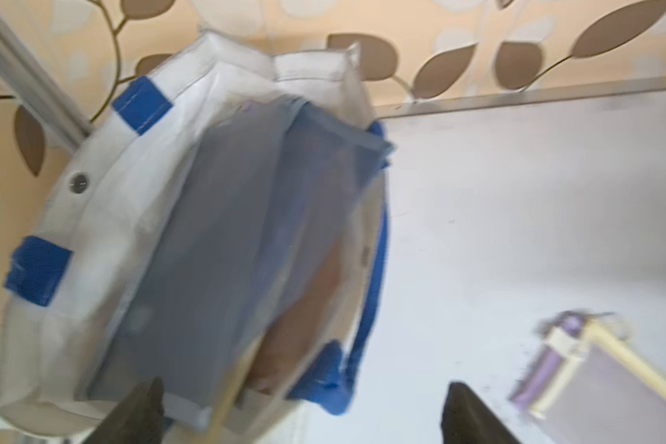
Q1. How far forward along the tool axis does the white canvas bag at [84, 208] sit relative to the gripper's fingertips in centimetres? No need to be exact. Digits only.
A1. 20

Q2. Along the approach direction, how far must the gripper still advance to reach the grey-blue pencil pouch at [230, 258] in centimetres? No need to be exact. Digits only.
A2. 17

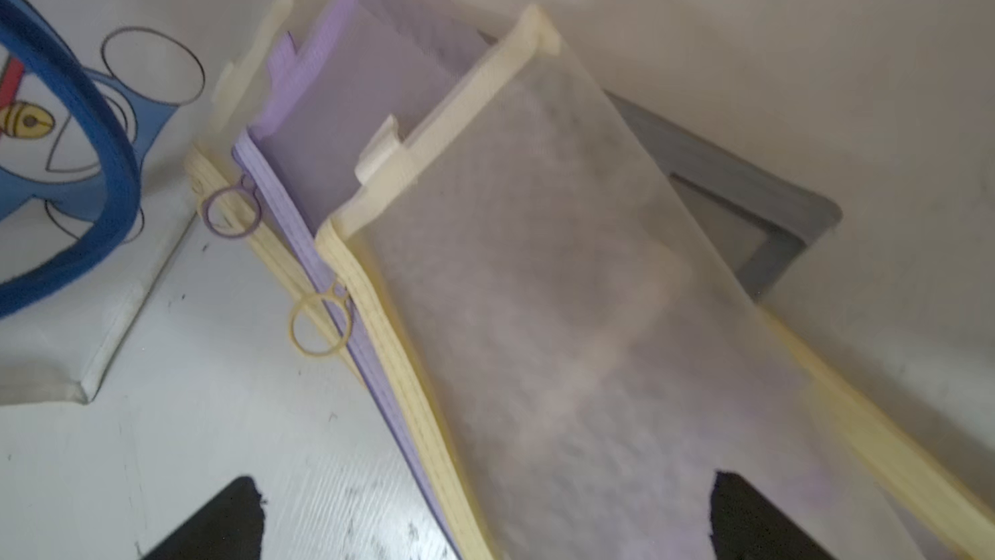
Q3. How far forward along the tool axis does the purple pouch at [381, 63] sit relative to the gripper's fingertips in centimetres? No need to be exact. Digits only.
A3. 13

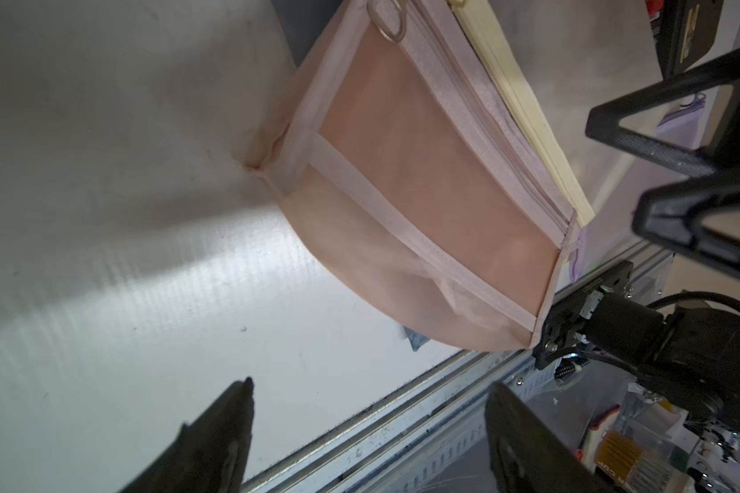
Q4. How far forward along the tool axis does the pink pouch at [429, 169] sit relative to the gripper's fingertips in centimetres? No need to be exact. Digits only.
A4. 9

